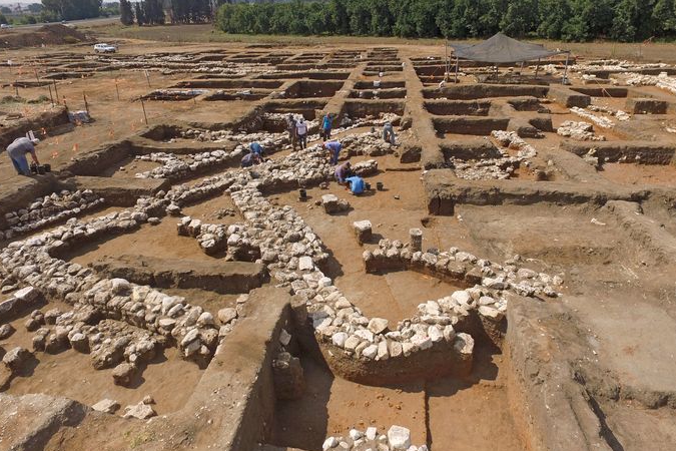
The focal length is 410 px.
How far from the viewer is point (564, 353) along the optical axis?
16.0 feet

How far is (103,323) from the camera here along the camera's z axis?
6219 millimetres

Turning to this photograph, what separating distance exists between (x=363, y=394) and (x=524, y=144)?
35.4 ft

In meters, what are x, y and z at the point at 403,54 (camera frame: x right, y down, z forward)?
(5.43, -14.28, 34.41)

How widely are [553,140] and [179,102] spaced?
17.1 m

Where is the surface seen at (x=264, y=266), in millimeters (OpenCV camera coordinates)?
(-1257, 695, 7036)

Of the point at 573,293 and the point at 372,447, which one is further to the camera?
the point at 573,293

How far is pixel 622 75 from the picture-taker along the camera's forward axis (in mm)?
23496

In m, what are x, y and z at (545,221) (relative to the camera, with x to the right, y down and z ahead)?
(4.25, -0.07, 8.52)

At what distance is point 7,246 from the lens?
345 inches

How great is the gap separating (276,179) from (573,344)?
304 inches

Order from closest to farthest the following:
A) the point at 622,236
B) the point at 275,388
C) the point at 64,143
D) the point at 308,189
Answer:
the point at 275,388 < the point at 622,236 < the point at 308,189 < the point at 64,143

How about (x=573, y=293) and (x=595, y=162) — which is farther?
(x=595, y=162)

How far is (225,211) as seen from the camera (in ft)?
31.6

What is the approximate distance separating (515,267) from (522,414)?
8.59 ft

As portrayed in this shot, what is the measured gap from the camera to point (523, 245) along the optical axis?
7.72 meters

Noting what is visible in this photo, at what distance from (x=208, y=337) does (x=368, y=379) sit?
2.20 meters

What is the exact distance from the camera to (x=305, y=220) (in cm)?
924

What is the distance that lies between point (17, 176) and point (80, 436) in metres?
9.76

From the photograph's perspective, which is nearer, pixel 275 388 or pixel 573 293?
pixel 275 388

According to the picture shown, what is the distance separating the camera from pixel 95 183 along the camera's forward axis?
35.2 feet

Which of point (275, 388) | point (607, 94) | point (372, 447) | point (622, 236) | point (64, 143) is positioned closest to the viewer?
point (372, 447)

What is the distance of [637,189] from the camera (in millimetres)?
8827
